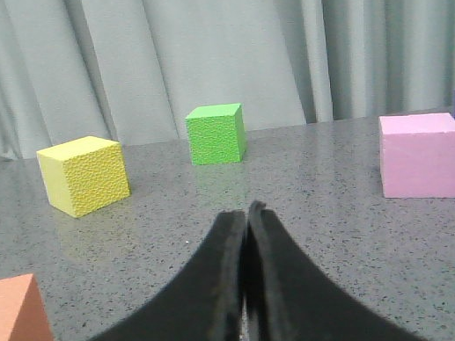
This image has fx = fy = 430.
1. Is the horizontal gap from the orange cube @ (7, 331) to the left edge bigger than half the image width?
no
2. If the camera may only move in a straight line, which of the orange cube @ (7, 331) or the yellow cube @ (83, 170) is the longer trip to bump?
the yellow cube
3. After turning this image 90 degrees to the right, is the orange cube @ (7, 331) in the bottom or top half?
top
